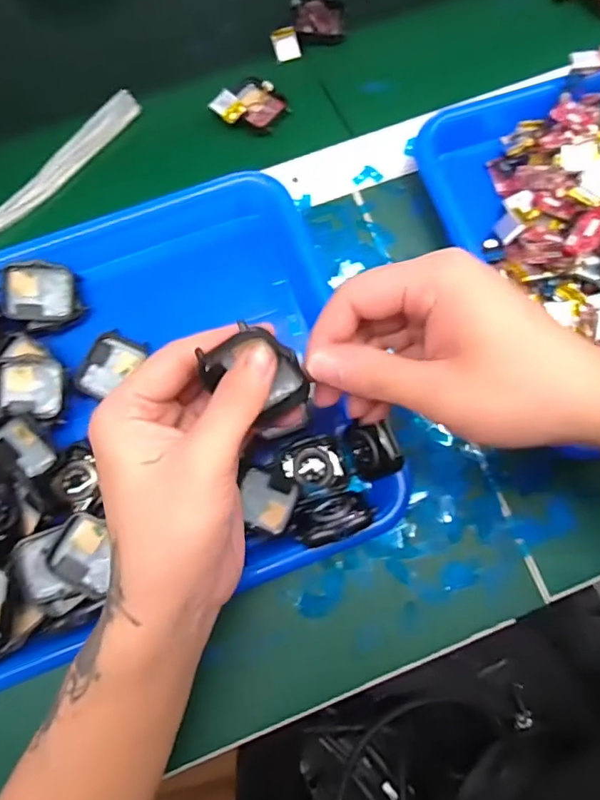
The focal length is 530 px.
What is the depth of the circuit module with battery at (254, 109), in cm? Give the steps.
Opposite edges: (208, 107), (289, 107)
Actual size ~ 6.1 cm
Size in pixels = 289 - 208 = 81 px
Distance from the camera = focal length * actual size / size in pixels = 530 * 6.1 / 81 = 39.9 cm
